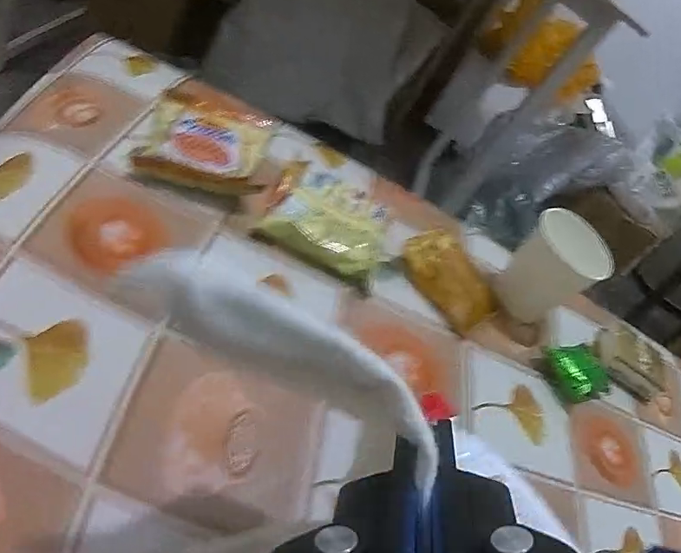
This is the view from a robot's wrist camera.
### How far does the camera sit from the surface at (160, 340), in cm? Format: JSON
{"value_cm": 27.7}

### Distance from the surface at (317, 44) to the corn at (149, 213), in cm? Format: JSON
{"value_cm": null}

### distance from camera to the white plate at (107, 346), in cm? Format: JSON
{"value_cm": null}

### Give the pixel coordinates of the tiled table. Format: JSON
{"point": [16, 432]}

